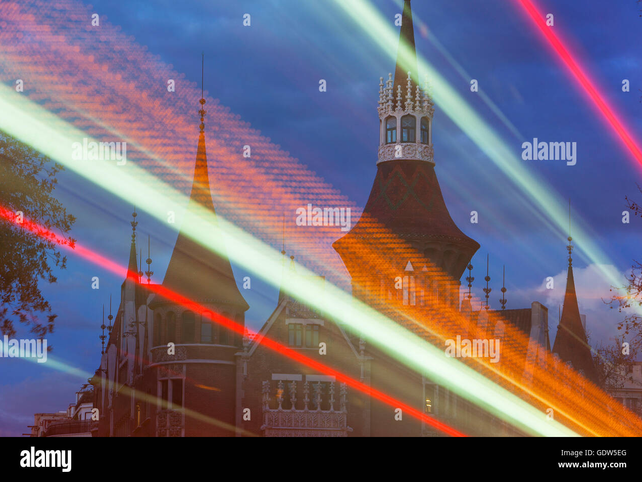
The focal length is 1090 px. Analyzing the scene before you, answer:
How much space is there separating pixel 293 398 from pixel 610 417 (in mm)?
28085

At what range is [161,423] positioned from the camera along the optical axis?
57080mm

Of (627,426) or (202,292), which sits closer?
(202,292)

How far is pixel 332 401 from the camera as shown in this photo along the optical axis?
5844 cm

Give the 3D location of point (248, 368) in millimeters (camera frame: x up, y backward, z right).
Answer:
(-6857, -58696, -3891)

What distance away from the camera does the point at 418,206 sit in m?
65.3

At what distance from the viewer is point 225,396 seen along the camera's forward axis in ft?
191

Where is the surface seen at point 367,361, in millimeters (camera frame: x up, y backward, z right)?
(-6625, -59776, 2550)

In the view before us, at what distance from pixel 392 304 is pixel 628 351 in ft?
88.2

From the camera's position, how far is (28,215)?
121 ft

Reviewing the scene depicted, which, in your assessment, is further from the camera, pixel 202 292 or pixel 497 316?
pixel 497 316

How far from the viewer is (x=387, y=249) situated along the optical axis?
207 feet

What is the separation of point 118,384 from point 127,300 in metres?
5.97

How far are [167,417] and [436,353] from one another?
15732mm

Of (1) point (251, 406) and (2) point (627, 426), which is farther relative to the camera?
(2) point (627, 426)

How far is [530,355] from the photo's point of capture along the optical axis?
71909 millimetres

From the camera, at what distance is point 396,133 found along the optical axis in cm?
6712

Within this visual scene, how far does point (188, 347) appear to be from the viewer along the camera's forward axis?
190 ft

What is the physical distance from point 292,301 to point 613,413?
30.1 m
